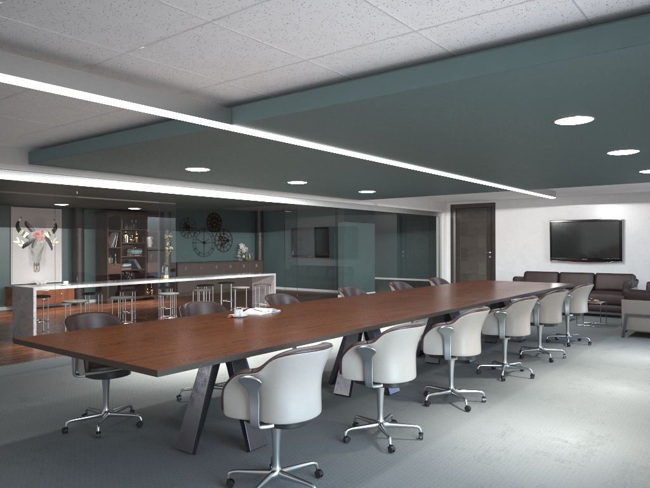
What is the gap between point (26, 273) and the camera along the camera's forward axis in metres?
5.57

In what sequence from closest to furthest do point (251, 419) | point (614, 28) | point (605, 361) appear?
point (614, 28)
point (251, 419)
point (605, 361)

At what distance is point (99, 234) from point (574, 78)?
5.11 meters

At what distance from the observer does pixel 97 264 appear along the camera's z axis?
6.16 m

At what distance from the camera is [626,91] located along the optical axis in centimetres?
293

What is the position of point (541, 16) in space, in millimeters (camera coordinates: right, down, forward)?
(907, -950, 2356)

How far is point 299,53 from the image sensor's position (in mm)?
2801

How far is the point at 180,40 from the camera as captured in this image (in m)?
2.62

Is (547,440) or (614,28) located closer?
(614,28)

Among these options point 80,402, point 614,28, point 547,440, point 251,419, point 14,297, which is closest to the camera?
point 614,28

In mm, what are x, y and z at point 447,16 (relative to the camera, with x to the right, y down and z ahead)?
(509, -949, 2347)

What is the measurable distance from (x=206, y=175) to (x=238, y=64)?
3.49 metres

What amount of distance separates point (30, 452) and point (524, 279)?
30.3 feet

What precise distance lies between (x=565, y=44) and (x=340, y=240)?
7.36 metres

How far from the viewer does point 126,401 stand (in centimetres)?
449

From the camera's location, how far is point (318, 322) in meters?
3.89

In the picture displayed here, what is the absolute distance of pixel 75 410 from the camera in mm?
4252

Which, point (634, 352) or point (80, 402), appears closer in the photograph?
point (80, 402)

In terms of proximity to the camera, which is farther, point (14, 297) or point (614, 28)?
point (14, 297)

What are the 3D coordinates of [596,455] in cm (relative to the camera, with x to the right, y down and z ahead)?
(160, 124, 332)

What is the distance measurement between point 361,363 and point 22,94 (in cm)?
272

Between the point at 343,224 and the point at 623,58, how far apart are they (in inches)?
293

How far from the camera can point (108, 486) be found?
2.90 metres
